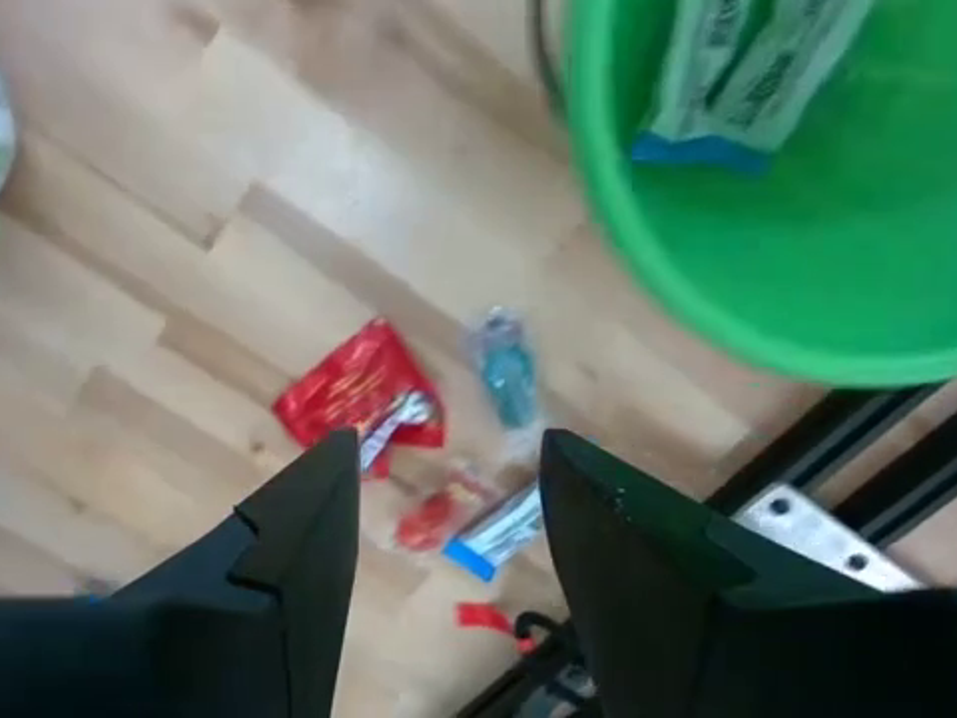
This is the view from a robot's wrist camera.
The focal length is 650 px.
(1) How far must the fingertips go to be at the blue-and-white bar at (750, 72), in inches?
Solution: 8.4 in.
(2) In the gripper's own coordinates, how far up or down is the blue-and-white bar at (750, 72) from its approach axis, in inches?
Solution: 2.7 in up.
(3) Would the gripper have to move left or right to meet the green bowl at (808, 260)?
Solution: Right.
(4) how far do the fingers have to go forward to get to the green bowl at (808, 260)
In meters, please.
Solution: 0.106 m.
